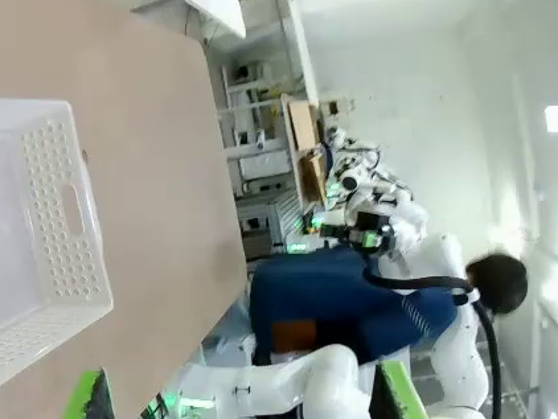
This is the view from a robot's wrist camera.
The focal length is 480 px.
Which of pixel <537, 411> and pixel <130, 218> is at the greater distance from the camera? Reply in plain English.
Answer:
Of pixel <537, 411> and pixel <130, 218>, the one sitting further away is pixel <537, 411>.
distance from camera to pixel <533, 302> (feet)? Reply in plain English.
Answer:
The camera depth at pixel <533, 302> is 12.3 ft.
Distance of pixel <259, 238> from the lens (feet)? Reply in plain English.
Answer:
From the viewpoint of this photo, pixel <259, 238> is 8.2 ft away.
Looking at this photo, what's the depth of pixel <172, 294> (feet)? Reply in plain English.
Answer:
The camera sees pixel <172, 294> at a depth of 2.4 ft.
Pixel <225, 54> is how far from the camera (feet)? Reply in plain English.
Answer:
The camera sees pixel <225, 54> at a depth of 13.4 ft.
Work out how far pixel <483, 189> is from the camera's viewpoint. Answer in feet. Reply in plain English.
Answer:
The camera depth at pixel <483, 189> is 14.7 ft.
